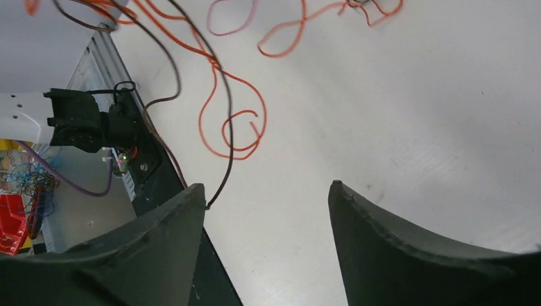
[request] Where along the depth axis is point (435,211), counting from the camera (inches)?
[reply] 11.2 inches
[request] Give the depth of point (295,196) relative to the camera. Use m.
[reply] 0.367 metres
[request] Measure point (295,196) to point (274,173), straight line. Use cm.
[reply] 4.2 centimetres
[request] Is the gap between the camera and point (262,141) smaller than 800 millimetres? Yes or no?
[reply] yes
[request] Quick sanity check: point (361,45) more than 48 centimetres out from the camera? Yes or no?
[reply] no
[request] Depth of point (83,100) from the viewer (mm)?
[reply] 483 millimetres
